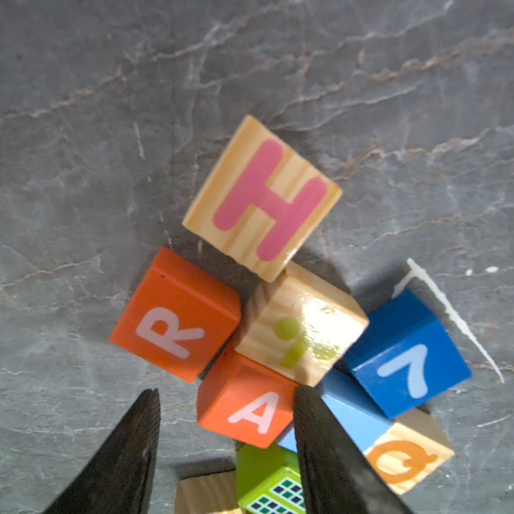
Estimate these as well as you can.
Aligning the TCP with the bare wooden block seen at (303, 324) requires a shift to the right.
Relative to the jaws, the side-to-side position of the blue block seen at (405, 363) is 5.6 centimetres right.
